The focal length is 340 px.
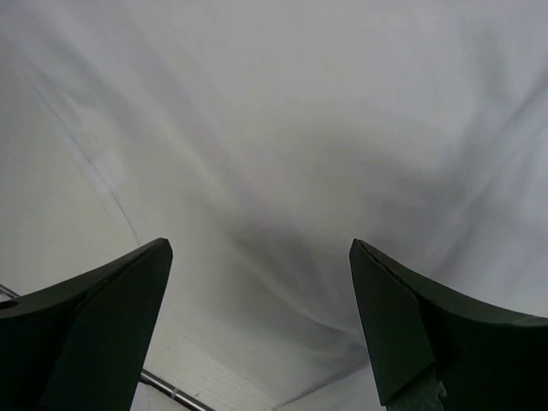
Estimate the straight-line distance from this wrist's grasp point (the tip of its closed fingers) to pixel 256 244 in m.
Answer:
0.065

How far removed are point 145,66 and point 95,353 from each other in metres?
0.172

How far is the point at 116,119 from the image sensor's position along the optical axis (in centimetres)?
21.9

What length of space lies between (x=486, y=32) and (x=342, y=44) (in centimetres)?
6.3

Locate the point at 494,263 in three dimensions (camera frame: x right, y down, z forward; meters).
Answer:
(0.115, 0.027, 0.173)

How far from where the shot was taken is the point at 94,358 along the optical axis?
8.8 cm

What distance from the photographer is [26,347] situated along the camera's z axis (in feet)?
0.209

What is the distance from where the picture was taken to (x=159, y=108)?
20.7 centimetres

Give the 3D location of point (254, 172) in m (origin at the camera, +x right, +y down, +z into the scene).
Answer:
(-0.012, -0.023, 0.200)

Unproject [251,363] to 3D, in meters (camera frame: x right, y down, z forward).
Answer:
(-0.017, 0.112, 0.245)

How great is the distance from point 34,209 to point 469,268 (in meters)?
0.314

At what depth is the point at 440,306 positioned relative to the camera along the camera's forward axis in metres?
0.078

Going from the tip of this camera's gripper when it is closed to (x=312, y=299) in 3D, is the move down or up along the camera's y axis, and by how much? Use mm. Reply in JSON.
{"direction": "down", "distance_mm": 40}

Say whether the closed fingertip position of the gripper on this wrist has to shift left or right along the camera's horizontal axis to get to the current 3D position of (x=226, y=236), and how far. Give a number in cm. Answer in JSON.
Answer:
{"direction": "left", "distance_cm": 2.5}

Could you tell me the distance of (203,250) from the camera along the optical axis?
228 millimetres

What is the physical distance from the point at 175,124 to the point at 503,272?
0.667 ft

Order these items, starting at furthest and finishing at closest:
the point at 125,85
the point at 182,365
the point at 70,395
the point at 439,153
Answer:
the point at 182,365 > the point at 125,85 > the point at 439,153 > the point at 70,395

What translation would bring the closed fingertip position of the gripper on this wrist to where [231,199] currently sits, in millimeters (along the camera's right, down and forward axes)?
(-20, -23, 61)

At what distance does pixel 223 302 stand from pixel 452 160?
0.553ft

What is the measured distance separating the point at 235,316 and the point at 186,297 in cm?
4.0

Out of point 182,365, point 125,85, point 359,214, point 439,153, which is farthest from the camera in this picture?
point 182,365

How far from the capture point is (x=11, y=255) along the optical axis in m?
0.297

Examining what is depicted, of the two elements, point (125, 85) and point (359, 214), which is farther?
point (125, 85)

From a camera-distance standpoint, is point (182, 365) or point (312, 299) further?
point (182, 365)

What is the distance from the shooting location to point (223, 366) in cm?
25.5

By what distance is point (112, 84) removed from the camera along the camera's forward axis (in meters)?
0.212

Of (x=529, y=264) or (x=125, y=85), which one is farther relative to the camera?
(x=125, y=85)
